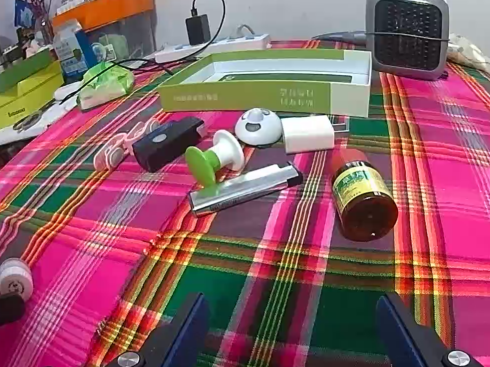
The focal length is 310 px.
(1) Which one is less deep in the scene, the grey heater or the open green box near 267,85?
Solution: The open green box
(2) ok so the brown jar and the green-and-white spool, which one is further away from the camera in this shot
Solution: The green-and-white spool
(3) How wide do my fingers need to spread to hold the brown jar? Roughly is fine.
Solution: 3 centimetres
(4) Pick the farther one: the silver lighter or the black box near 165,143.
Solution: The black box
(5) What's the depth to the white charger? Roughly is fine.
Solution: 23 centimetres
